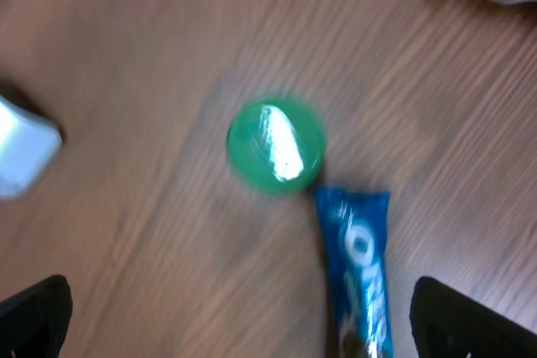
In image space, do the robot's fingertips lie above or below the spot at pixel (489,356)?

In the picture, the robot's fingertips are above the spot at pixel (489,356).

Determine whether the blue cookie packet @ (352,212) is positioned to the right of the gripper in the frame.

Yep.

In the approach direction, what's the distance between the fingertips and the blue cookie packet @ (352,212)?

0.141 m from the fingertips.

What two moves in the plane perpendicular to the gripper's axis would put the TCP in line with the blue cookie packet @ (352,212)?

You'd move 0.090 m right and 0.059 m down.

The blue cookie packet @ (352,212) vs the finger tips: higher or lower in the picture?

In the picture, the blue cookie packet @ (352,212) appears higher than the finger tips.

